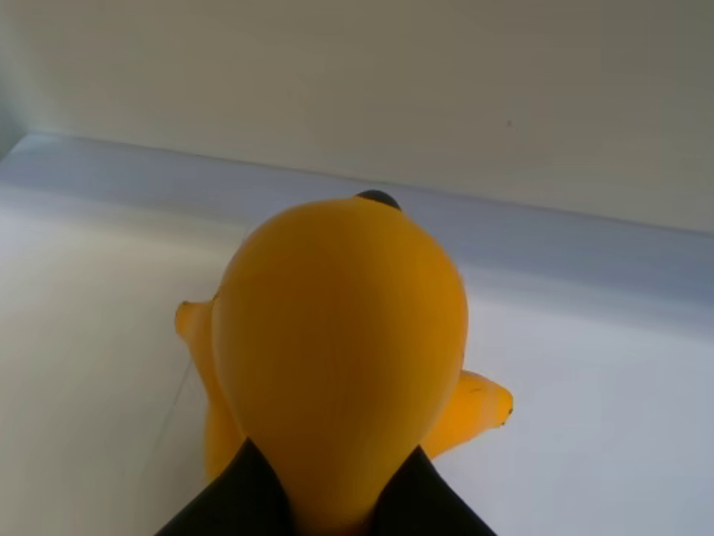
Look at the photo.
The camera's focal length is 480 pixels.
what depth is the orange toy near (342, 343) at
[A] 7.5 centimetres [B] 4.3 centimetres [C] 13.3 centimetres
A
Measure how far the orange toy near (342, 343) and the point at (142, 512) are from each other.
[A] 27.3 centimetres [B] 18.8 centimetres [C] 12.9 centimetres
C
The point at (183, 256) closer than 10 centimetres to the lens?
[A] Yes [B] No
B
Which of these is closer to the viewer: the point at (561, 515) or the point at (104, 85)?
[A] the point at (561, 515) [B] the point at (104, 85)
A
Which is closer to where the photo was taken from, the point at (142, 512) or the point at (127, 210)?
[A] the point at (142, 512) [B] the point at (127, 210)
A
The point at (183, 256) to the point at (159, 295), how far?
[A] 9.3 centimetres [B] 2.4 centimetres [C] 4.7 centimetres
B
what is distance of the point at (159, 295) to the camera
[A] 20.9 centimetres [B] 33.4 centimetres [C] 53.3 centimetres [D] 13.1 centimetres
A
